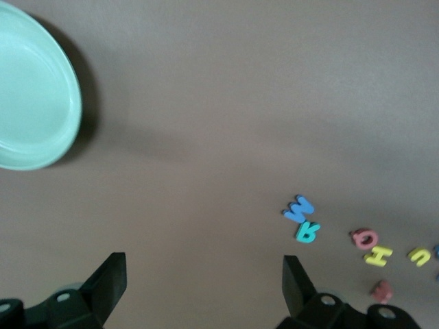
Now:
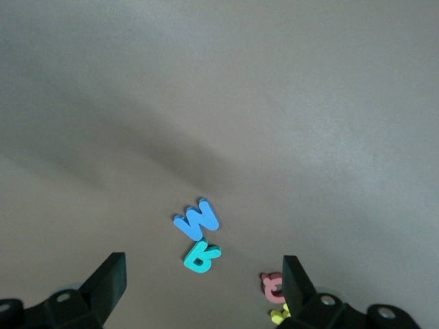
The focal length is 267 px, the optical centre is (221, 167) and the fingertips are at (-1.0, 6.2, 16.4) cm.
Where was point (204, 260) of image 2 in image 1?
[309, 234]
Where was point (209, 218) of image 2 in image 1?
[306, 206]
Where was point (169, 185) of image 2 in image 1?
[275, 193]
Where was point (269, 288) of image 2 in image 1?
[358, 240]
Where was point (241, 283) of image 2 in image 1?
[338, 242]
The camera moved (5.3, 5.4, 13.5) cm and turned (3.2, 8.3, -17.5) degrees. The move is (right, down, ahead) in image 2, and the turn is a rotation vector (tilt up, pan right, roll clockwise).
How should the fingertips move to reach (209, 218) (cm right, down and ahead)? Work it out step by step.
Match in image 1: (306, 206)
Lens distortion: small
With the camera's turn undone = (306, 206) rotated by (-3.2, -8.3, 17.5) degrees = (249, 237)
Parallax in x = 249 - 209 = 40 px
Pixels from centre = 249 - 221 = 28 px
Depth = (focal length * move right - pixels from centre * move ahead) / parallax = (267 * 5.3 - 28 * 13.5) / 40 = (1415.1 - 378) / 40 = 1037.1 / 40 = 25.9 cm
Right of the camera = (x - centre x) * depth / focal length = (209 - 221) * 25.9 / 267 = -1.2 cm
Down from the camera = (y - centre y) * depth / focal length = (218 - 167) * 25.9 / 267 = 4.9 cm
Offset = (right, down, depth) - fingertips = (-1.2, 4.9, 25.9) - (-1.0, 6.2, 16.4) = (-0.2, -1.3, 9.5) cm
Between the fingers? no
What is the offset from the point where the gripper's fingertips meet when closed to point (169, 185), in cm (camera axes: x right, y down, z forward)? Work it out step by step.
Match in image 1: (275, 193)
Lens distortion: small
With the camera's turn undone = (275, 193) rotated by (-3.2, -8.3, 17.5) degrees = (224, 217)
Parallax in x = 224 - 169 = 55 px
Pixels from centre = 224 - 221 = 3 px
Depth = (focal length * move right - pixels from centre * move ahead) / parallax = (267 * 5.3 - 3 * 13.5) / 55 = (1415.1 - 40.5) / 55 = 1374.6 / 55 = 25.0 cm
Right of the camera = (x - centre x) * depth / focal length = (169 - 221) * 25.0 / 267 = -4.9 cm
Down from the camera = (y - centre y) * depth / focal length = (185 - 167) * 25.0 / 267 = 1.7 cm
Offset = (right, down, depth) - fingertips = (-4.9, 1.7, 25.0) - (-1.0, 6.2, 16.4) = (-3.9, -4.5, 8.6) cm
Between the fingers? no
